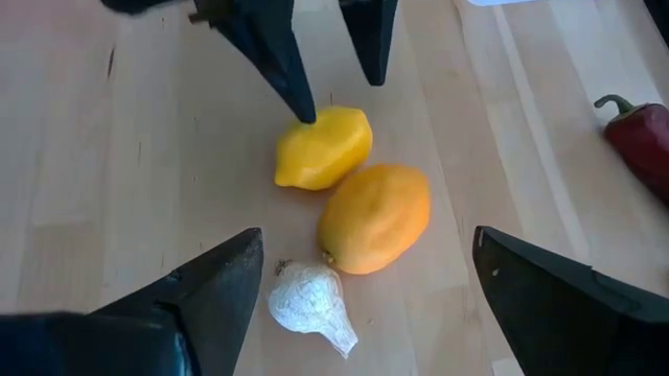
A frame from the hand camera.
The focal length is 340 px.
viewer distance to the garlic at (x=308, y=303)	18 centimetres
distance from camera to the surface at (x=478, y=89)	28 centimetres
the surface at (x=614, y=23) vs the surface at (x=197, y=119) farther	the surface at (x=614, y=23)
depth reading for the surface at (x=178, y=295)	6 centimetres
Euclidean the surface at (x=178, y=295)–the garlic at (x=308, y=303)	12 centimetres
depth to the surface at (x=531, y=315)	8 centimetres
